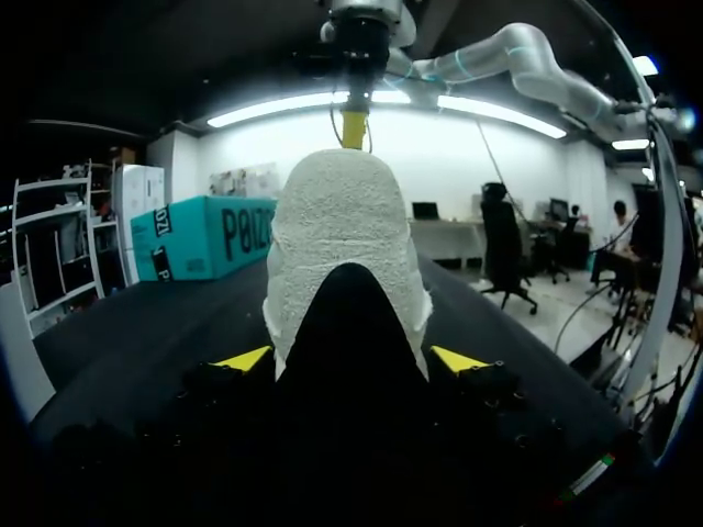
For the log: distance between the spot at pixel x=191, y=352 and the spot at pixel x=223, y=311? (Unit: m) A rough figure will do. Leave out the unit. 0.1
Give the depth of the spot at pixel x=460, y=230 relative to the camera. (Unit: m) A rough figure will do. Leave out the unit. 3.1
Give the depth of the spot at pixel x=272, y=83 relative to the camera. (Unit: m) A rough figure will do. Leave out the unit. 2.3
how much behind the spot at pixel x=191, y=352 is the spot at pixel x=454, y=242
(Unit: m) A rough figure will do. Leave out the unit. 3.1
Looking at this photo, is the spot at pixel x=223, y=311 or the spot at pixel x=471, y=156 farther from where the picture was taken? spot at pixel x=471, y=156
